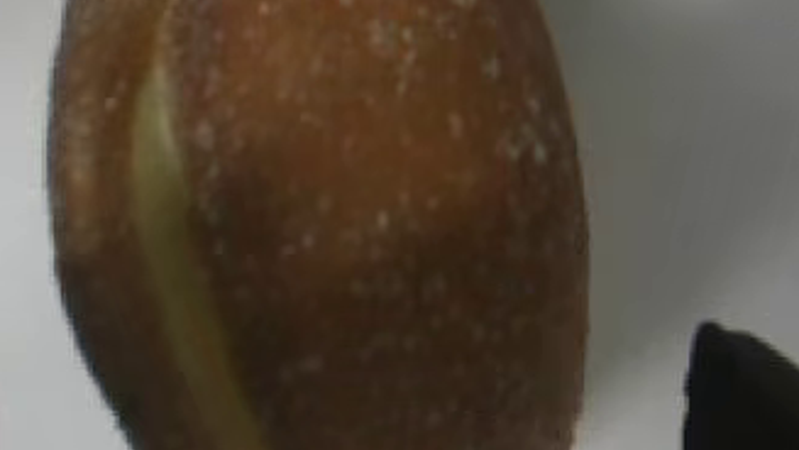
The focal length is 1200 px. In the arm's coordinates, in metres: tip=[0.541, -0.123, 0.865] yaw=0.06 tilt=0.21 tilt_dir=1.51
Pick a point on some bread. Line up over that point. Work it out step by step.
Bread: at (321, 233)
Where the gripper would land: (331, 394)
Gap right in the image ~ -0.001 m
Gap up in the image ~ 0.017 m
Image right, in the arm's axes = (cos(yaw), sin(yaw)) = (cos(0.06), sin(0.06)) = (0.998, 0.060)
Image up, in the arm's axes = (-sin(yaw), cos(yaw)) = (-0.060, 0.998)
Move = gap right * image right + gap up * image up = -0.001 * (0.998, 0.060) + 0.017 * (-0.060, 0.998) = (-0.002, 0.017) m
Target = tip + move = (0.541, -0.123) + (-0.002, 0.017) = (0.539, -0.106) m
Distance to move = sqrt((-0.002)**2 + 0.017**2) = 0.017 m
Lined up before moving (within 0.02 m)? 0.017 < 0.02, so yes
